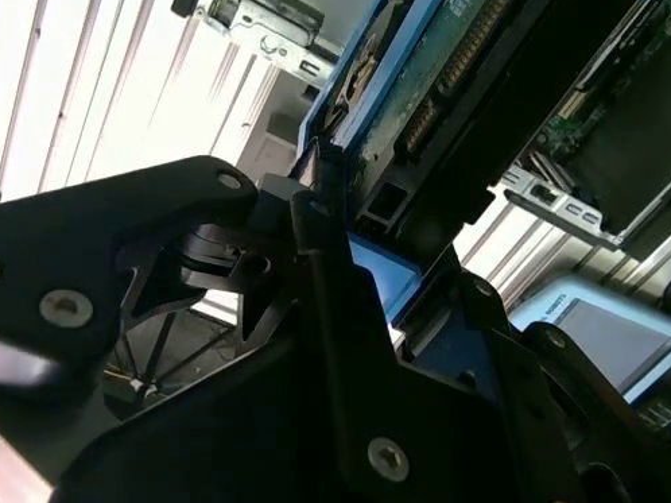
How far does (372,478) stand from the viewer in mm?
63

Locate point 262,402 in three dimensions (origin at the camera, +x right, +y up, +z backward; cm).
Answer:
(-1.0, -2.0, -7.3)

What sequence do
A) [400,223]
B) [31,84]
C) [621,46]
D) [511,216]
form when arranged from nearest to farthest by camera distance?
[400,223]
[621,46]
[31,84]
[511,216]

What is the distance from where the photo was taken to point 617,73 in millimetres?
460

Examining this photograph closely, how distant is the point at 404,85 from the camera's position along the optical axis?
0.448 ft

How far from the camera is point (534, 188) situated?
0.352m

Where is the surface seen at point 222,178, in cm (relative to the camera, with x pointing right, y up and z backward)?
(-2.3, 1.5, -10.9)

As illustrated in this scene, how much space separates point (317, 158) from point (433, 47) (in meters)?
0.044

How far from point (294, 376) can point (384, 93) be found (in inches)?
3.74

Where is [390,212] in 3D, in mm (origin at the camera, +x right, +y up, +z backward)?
(13, 10, -129)

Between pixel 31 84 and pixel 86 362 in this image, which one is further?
pixel 31 84

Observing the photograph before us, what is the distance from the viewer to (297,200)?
0.383ft

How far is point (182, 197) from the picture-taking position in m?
0.097

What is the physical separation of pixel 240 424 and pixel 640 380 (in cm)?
73.9

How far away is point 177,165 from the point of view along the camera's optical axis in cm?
10.5

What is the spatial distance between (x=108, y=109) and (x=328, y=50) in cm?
28.6

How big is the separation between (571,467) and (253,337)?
0.058 meters

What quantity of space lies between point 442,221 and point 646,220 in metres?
0.308

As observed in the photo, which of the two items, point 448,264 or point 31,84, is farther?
point 31,84

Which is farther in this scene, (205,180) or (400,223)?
(400,223)

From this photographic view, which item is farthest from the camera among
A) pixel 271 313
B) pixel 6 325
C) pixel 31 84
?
pixel 31 84

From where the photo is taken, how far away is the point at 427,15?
13.5 centimetres

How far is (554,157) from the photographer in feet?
1.655
